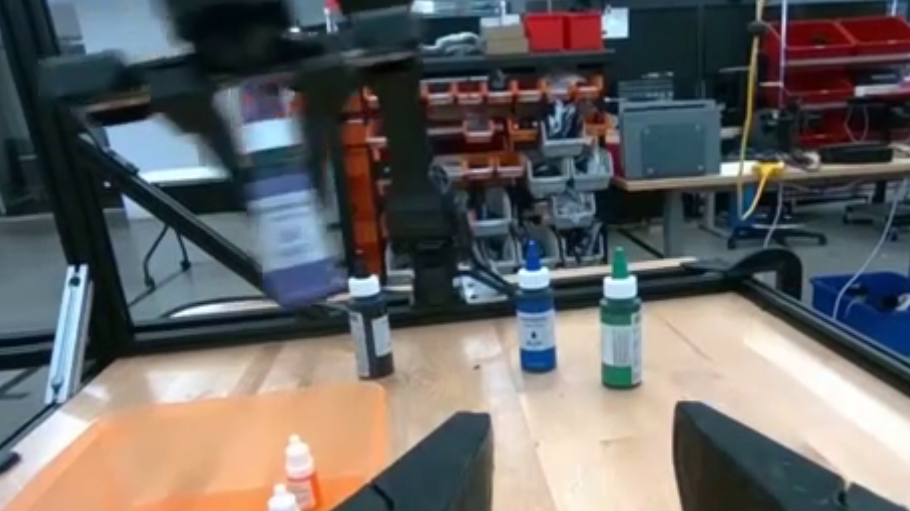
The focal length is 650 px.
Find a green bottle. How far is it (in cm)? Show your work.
Location: (620, 323)
Edges: (618, 249), (623, 387)
Apparent span = √((623 - 618)² + (387 - 249)²) = 138 px
Real span ≈ 11.6 cm
Depth = focal length · real span / apparent span = 650 · 11.6 / 138 = 54.6 cm
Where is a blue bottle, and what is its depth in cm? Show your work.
Location: (536, 313)
Edges: (531, 239), (537, 371)
Apparent span = √((537 - 531)² + (371 - 239)²) = 132 px
Real span ≈ 12.0 cm
Depth = focal length · real span / apparent span = 650 · 12.0 / 132 = 59.1 cm
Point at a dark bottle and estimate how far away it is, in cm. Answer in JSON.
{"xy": [369, 327], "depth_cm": 58.9}
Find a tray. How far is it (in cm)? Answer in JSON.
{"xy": [117, 461], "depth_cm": 41.1}
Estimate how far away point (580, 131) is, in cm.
219.6
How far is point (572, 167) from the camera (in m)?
2.205
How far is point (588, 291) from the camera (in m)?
0.768
